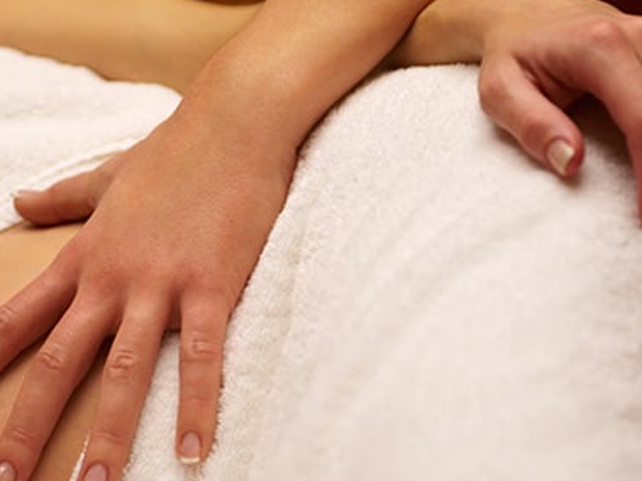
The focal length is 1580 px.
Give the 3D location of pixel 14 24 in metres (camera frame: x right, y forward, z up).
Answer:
(-0.21, 1.05, 0.15)

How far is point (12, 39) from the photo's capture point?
105 centimetres

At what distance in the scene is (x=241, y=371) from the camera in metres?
0.71

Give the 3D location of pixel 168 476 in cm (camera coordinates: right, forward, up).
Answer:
(-7, 71, -11)

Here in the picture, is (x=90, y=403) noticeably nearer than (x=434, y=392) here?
No

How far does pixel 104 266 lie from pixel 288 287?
0.09 m

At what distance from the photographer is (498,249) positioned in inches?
24.8

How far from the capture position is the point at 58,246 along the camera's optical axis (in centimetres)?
84

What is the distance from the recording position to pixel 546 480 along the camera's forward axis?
1.83ft

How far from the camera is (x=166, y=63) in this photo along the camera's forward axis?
1.02 meters

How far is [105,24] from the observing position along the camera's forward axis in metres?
1.03

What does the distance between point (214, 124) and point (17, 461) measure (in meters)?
0.19

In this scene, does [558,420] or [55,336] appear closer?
[558,420]

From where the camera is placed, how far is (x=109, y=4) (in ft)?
3.43

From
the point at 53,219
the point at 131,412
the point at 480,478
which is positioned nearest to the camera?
the point at 480,478

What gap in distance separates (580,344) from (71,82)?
0.49 metres

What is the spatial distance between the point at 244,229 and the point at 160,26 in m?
0.31

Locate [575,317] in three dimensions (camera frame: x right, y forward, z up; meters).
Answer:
(0.09, 0.60, -0.03)

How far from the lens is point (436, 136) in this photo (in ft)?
2.37

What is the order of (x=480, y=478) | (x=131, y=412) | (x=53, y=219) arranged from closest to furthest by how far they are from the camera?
(x=480, y=478), (x=131, y=412), (x=53, y=219)

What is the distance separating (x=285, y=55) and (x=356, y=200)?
11 centimetres

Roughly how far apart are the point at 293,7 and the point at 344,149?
94 mm

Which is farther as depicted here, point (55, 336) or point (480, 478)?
point (55, 336)
